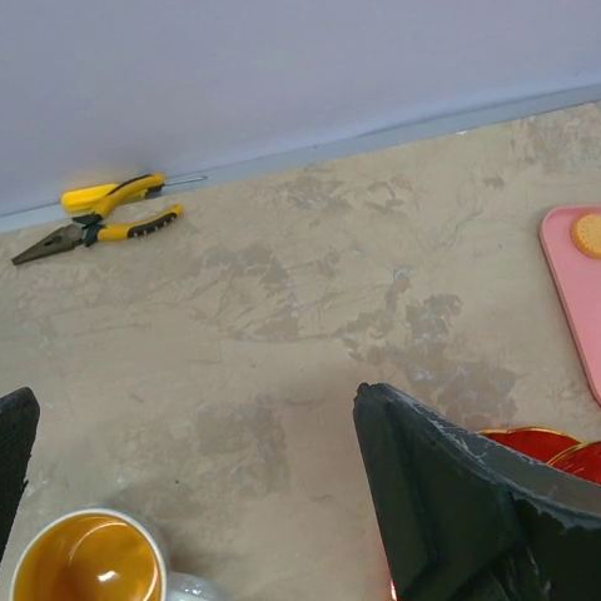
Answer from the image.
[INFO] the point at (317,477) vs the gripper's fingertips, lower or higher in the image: lower
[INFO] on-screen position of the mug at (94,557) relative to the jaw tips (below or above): below
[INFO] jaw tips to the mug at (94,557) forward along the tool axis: 5 cm
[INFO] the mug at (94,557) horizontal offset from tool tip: left: 10 cm
